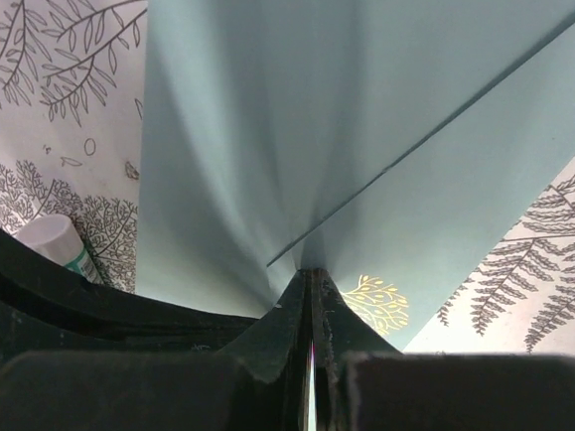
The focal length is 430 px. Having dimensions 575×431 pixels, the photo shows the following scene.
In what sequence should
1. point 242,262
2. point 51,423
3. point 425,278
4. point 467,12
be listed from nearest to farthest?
1. point 51,423
2. point 467,12
3. point 425,278
4. point 242,262

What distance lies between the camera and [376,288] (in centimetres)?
14.4

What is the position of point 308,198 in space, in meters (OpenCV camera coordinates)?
(0.007, -0.005, 0.131)

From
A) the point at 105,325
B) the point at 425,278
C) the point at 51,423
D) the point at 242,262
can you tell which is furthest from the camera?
the point at 242,262

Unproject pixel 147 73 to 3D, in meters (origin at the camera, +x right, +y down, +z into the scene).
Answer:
(-0.039, -0.039, 0.123)

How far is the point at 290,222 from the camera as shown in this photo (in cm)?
13.9

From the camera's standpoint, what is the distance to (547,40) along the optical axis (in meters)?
0.088

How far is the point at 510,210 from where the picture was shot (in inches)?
4.45

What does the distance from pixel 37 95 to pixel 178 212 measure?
0.056 m

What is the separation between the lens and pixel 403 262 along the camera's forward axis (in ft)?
0.438

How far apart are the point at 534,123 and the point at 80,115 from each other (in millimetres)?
130

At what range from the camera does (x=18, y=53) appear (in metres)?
0.132

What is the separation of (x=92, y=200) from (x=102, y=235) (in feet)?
0.058

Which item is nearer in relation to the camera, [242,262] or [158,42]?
[158,42]

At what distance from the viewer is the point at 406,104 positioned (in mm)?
104

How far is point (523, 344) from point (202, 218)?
120 mm

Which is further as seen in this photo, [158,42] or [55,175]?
[55,175]

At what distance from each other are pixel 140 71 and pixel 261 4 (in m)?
0.042

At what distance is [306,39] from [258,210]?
56 millimetres

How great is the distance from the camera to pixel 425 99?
10.2cm

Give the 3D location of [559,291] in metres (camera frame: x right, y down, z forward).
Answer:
(0.084, 0.023, 0.125)

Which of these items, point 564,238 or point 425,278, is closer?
point 564,238

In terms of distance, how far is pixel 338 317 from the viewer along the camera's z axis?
3.86 inches
